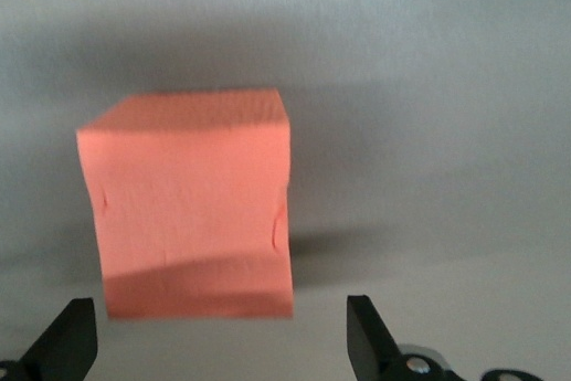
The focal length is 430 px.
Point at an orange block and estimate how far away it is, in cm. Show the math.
Pixel: (187, 169)
Edge pixels: (92, 206), (286, 202)
Size in pixels = sqrt((286 - 92)**2 + (206 - 202)**2) = 194 px
True size ~ 5.8 cm
Depth = focal length * true size / size in pixels = 430 * 5.8 / 194 = 12.9 cm
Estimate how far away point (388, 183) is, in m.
0.180
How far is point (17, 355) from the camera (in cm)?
20.8
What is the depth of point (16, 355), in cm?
20.8
